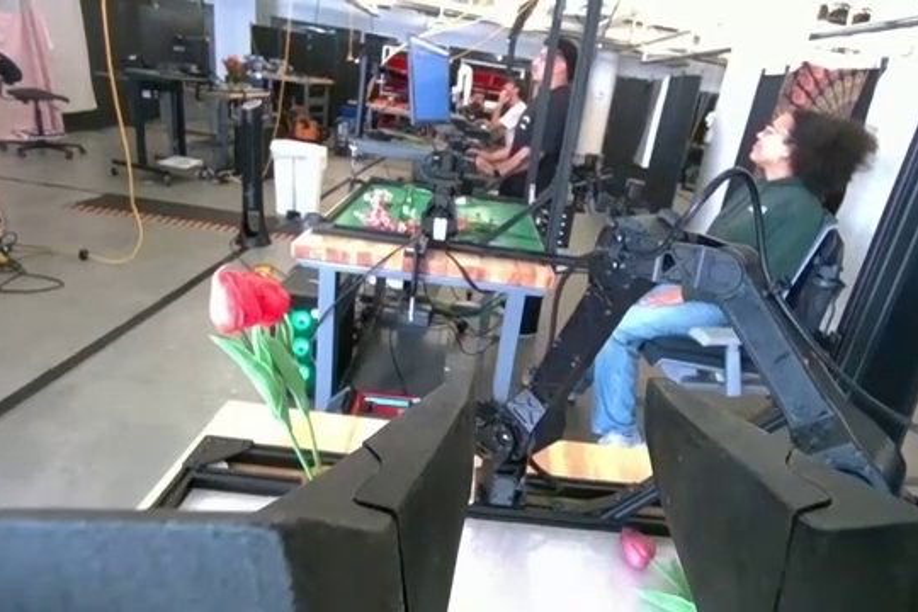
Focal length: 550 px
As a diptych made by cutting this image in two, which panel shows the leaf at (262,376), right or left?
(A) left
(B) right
A
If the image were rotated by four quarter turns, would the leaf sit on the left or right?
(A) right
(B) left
B
